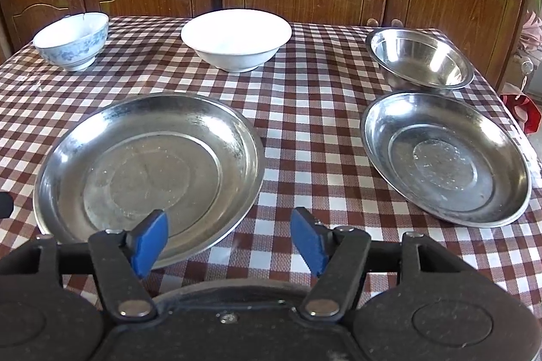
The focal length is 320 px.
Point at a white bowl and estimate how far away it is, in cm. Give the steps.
Pixel: (232, 39)
Edges: (183, 40), (287, 40)
Size in pixels = 287 - 183 = 104 px
Actual size: about 13.9 cm
Depth = focal length * actual size / size in pixels = 320 * 13.9 / 104 = 42.8 cm
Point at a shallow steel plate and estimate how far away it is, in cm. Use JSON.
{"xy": [180, 154], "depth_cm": 32.0}
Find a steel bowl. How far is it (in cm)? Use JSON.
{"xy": [414, 61], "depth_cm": 42.5}
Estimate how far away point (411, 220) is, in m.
0.242
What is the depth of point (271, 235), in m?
0.243
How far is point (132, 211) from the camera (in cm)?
26.7
